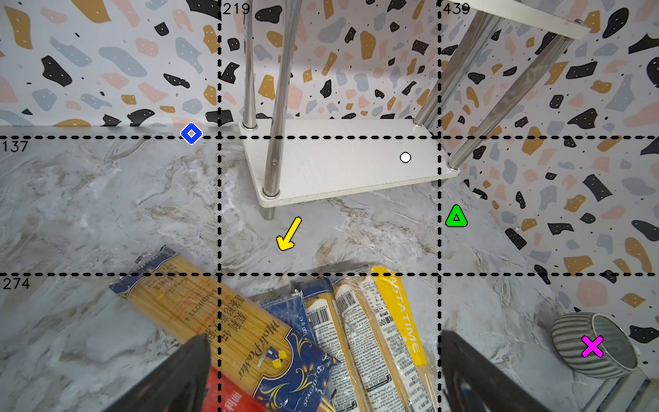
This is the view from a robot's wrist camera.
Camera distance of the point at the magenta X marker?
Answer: Roughly 393 mm.
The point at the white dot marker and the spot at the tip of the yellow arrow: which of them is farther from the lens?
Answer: The point at the white dot marker.
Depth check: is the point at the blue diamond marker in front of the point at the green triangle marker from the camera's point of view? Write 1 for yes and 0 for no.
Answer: 1
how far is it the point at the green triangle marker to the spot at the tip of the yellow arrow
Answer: Roughly 447 mm.
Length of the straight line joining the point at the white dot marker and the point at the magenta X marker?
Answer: Roughly 455 mm.
